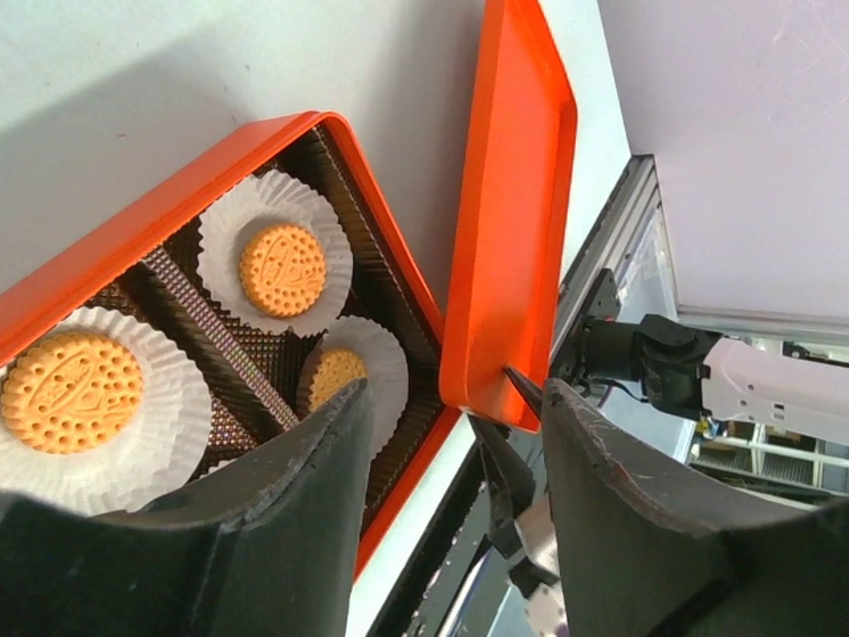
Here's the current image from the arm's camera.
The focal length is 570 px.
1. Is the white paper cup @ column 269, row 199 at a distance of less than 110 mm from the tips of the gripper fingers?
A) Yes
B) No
B
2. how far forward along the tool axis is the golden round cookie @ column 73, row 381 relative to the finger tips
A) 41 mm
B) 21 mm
A
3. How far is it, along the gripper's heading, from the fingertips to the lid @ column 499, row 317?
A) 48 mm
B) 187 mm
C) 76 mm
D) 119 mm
B
